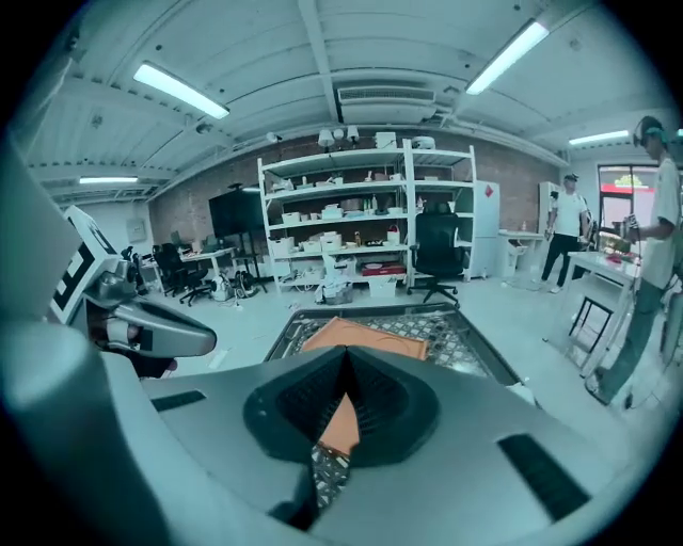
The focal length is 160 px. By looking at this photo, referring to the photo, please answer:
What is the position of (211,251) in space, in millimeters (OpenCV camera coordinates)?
(-2445, -286, 2369)

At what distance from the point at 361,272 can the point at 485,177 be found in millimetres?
2813

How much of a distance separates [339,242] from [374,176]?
47.51 inches

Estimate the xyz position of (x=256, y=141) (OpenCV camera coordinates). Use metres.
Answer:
(-1.580, -2.177, 2.129)

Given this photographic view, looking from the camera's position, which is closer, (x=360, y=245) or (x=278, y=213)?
(x=360, y=245)

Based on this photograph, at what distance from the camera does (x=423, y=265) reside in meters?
1.68

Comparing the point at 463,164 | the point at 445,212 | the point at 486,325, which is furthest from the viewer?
the point at 463,164

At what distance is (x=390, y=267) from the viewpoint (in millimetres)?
2261

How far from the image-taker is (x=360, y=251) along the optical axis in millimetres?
2102

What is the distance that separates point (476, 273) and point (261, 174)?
11.206 feet

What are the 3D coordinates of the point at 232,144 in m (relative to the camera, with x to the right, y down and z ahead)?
(-2.095, -2.218, 2.096)

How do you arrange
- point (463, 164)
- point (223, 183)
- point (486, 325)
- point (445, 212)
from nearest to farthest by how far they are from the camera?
1. point (486, 325)
2. point (445, 212)
3. point (463, 164)
4. point (223, 183)

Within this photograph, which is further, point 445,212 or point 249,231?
point 249,231

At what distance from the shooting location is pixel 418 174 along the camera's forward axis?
223.6 centimetres

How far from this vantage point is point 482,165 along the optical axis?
6.760ft

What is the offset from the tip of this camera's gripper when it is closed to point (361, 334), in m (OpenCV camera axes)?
(0.039, 0.113, 0.270)

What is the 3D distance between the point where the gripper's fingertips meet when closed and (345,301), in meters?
1.84

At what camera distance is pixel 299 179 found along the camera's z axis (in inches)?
92.60

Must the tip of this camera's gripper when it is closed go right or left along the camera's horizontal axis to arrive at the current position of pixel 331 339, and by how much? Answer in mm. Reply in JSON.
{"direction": "left", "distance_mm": 33}

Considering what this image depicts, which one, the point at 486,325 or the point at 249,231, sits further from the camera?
the point at 249,231

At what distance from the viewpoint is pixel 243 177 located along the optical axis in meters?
2.38

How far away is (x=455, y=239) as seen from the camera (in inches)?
69.27

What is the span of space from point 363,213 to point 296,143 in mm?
1751

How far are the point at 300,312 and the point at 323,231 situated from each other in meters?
2.11

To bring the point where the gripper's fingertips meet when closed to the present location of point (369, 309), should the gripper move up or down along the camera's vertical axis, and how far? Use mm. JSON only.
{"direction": "down", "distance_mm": 109}

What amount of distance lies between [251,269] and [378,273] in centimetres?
231.0

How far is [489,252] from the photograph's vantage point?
1986mm
